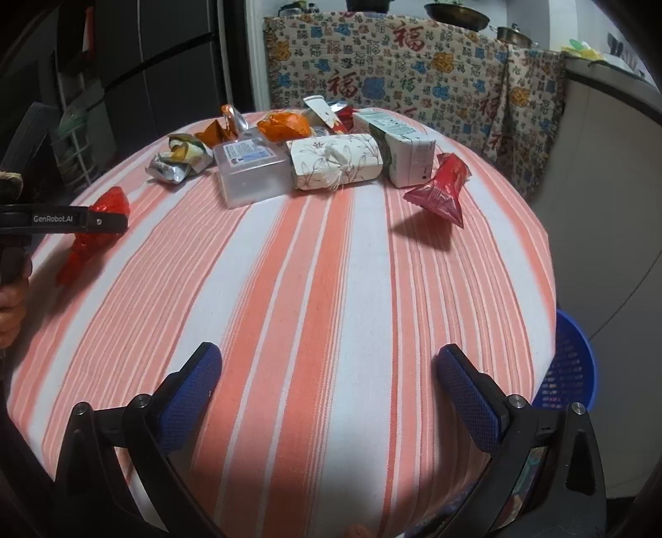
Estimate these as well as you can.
1. Not the pixel distance, the real one: how far is the patterned cloth at (x=393, y=75) from the red pouch at (x=443, y=190) (centimetres)?
91.0 cm
2. How far does the camera sit from the red pouch at (x=443, y=190) (centimetres)?
15.6 cm
3. From where this photo was taken, how far away is the patterned cloth at (x=393, y=75) (centimetres)?
72.3 cm
4. What is the depth value of the carton at (x=401, y=149) (centimetres)?
19.0 cm
5. I want to know how far pixel (x=187, y=146) is from the camera. Report lengths in centimetres.
22.2 cm
6. Please tell me the depth of the striped round table at (x=331, y=269) as seen from the camera. Report lengths in centimetres.
14.7 cm
7. how far away is the tissue pack at (x=335, y=166) from the camera in this shot
Report lengths in centimetres.
19.7 cm
8. How far away does pixel (x=315, y=380) sit from the point where this was shot (centimetres)?
10.3 cm
